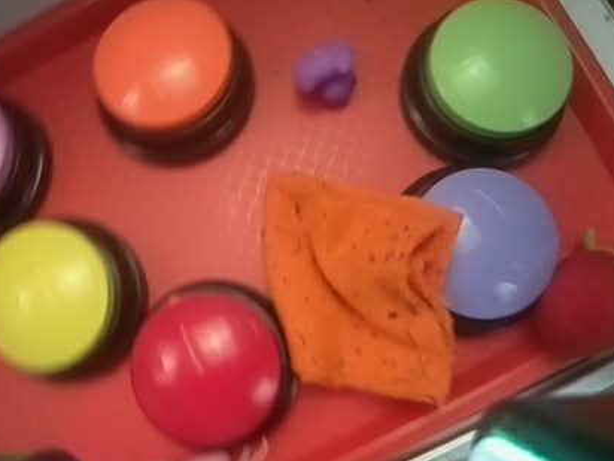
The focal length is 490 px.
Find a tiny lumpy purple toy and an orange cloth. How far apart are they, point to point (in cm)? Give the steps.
Tiny lumpy purple toy: pixel (325, 76), depth ≈ 24.7 cm
Orange cloth: pixel (355, 258), depth ≈ 22.9 cm
Gap in the image plane ≈ 9.5 cm
Depth gap = 24.7 - 22.9 = 1.8 cm
Straight-line distance = √(gap in the image plane² + depth gap²) = √(9.5² + 1.8²) = 9.7 cm
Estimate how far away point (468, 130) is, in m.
0.239
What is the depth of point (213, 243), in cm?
27.1
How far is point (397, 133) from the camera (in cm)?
26.8
